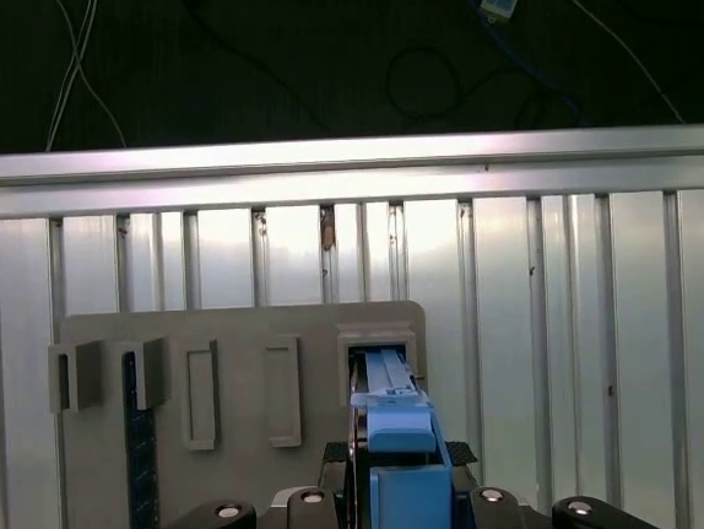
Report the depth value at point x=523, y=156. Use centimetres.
~28.0 centimetres.

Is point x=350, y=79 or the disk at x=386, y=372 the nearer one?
The disk at x=386, y=372.

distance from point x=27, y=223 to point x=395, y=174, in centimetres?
~21.8 centimetres.

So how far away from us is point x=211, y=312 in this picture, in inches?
~10.8 inches.

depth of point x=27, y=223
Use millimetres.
~288 millimetres.

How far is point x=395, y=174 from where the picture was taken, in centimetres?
~28.5 centimetres.

